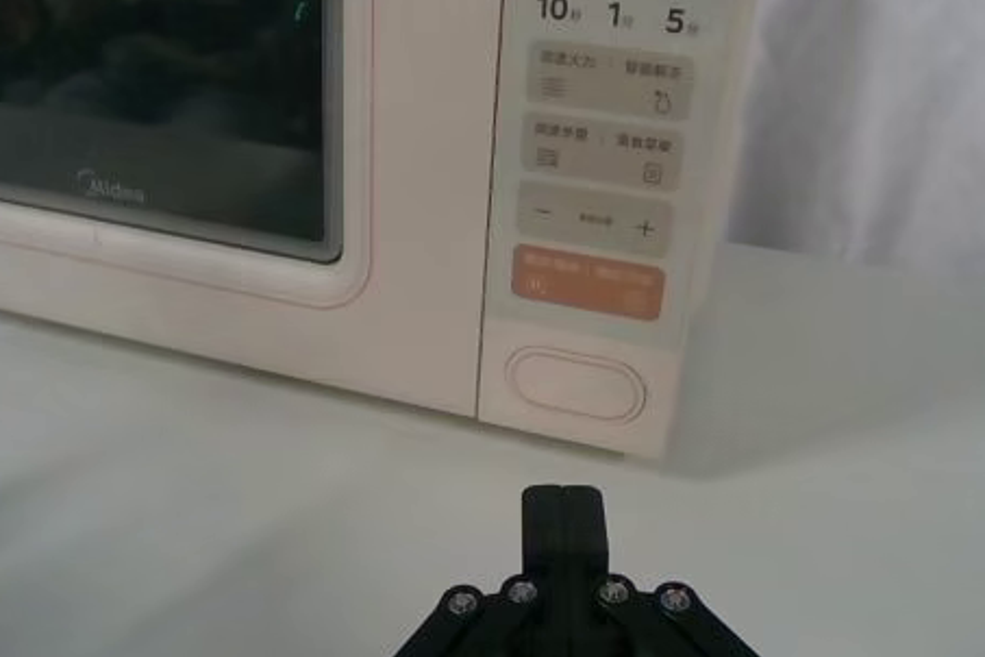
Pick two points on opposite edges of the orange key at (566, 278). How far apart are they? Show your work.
True span ≈ 5.8 cm
Endpoints: (514, 269), (661, 296)
Span in the image = √((661 - 514)² + (296 - 269)²) = 149 px
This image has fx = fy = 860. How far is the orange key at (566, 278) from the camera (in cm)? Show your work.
Distance = focal length · true span / span in the image = 860 · 5.8 / 149 = 33.5 cm
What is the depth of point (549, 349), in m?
0.348
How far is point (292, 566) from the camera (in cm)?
30.7
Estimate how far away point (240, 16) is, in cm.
33.6
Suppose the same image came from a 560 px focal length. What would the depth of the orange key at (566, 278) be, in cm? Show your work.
Distance = focal length · true span / span in the image = 560 · 5.8 / 149 = 21.8 cm
